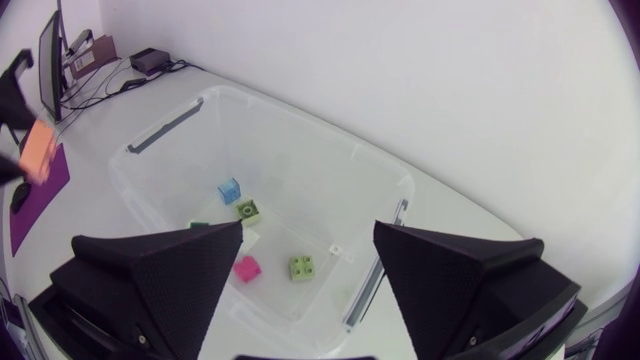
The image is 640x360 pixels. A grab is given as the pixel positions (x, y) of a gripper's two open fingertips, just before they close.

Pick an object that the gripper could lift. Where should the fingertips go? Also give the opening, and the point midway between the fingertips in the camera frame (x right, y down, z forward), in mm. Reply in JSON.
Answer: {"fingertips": [[282, 271], [319, 269]], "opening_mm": 53, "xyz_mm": [-14, 144, 299]}

